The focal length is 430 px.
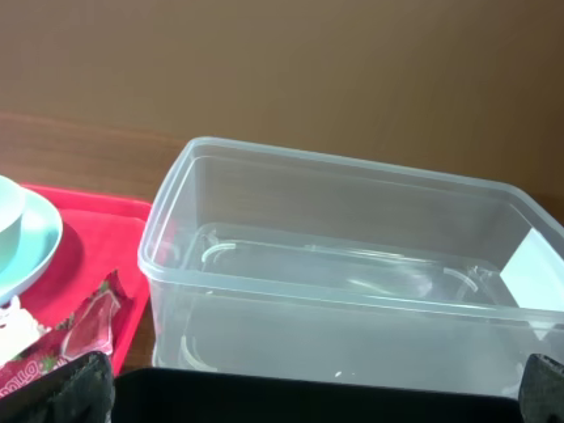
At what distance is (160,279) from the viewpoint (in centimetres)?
22.1

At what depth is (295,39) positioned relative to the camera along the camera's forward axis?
21.06 inches

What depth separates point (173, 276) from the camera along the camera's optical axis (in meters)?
0.223

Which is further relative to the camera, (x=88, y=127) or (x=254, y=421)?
(x=88, y=127)

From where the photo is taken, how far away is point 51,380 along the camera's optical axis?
3.13 inches

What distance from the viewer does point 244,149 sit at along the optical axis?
0.363 metres

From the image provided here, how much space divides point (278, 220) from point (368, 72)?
270 millimetres

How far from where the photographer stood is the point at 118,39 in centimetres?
53.8

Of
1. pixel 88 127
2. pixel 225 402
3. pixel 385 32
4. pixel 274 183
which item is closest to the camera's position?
pixel 225 402

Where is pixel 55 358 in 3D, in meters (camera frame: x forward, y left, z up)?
(0.264, 0.135, -0.088)

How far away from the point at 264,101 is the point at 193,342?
0.383 meters

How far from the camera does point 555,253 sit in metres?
0.334

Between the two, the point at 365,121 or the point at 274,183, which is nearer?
the point at 274,183

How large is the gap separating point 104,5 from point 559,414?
0.585 metres

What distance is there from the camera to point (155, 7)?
0.517 metres

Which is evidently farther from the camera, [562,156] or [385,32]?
[562,156]

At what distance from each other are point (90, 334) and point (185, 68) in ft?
1.243

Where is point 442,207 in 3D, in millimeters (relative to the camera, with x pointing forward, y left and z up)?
(390, -153, 4)

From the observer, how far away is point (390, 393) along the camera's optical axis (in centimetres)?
24.6

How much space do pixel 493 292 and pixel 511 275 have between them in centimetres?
2.3

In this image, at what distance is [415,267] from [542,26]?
369 millimetres

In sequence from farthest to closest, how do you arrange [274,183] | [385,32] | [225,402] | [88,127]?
1. [88,127]
2. [385,32]
3. [274,183]
4. [225,402]

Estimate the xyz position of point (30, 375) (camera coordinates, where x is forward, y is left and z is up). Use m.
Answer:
(0.251, 0.142, -0.093)
